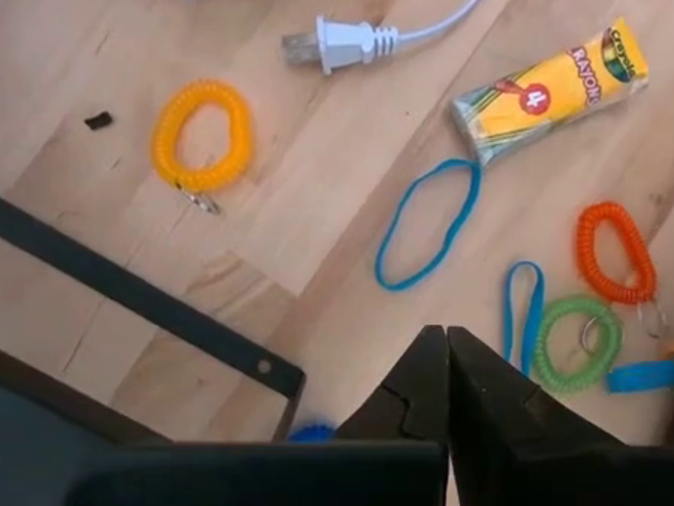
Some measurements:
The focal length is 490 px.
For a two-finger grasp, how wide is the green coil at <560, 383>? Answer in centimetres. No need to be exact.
Approximately 5 centimetres
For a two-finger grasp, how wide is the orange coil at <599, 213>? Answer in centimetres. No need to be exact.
Approximately 4 centimetres
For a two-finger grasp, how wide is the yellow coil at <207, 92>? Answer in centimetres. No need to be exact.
Approximately 5 centimetres
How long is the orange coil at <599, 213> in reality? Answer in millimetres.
Approximately 57 millimetres
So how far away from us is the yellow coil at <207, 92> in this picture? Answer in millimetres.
Approximately 233 millimetres
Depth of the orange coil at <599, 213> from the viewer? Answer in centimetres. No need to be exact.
Approximately 25 centimetres
